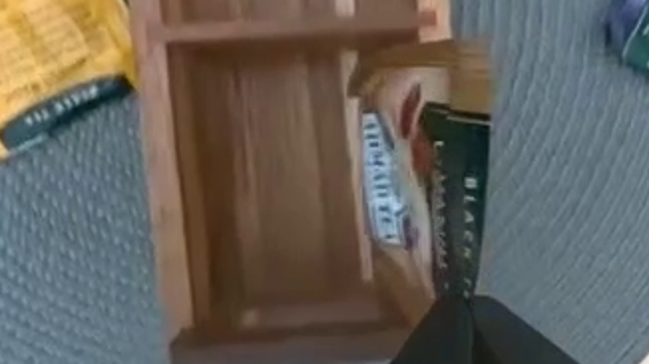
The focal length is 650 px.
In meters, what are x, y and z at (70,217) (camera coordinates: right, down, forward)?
(-0.081, 0.012, 0.220)

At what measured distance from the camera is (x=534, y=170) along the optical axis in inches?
8.39

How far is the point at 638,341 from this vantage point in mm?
215

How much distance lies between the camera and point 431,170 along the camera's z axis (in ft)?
0.417

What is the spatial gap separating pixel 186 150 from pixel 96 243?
0.222ft

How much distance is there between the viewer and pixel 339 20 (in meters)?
0.165

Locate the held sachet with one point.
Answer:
[409,180]

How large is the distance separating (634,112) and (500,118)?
1.83 inches

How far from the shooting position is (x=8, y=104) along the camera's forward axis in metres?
0.208

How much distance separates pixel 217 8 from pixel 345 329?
106 mm

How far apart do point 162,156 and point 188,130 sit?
0.42 inches

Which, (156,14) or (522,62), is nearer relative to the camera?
(156,14)

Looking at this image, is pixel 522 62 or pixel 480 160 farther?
pixel 522 62

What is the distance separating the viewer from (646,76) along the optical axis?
0.209 m

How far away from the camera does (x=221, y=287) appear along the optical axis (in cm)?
18.7

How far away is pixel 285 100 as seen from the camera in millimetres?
203

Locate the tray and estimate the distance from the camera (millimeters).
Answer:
(162, 112), 167 millimeters

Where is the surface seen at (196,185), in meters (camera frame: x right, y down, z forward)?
(-0.034, 0.001, 0.178)

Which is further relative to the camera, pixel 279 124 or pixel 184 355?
pixel 279 124
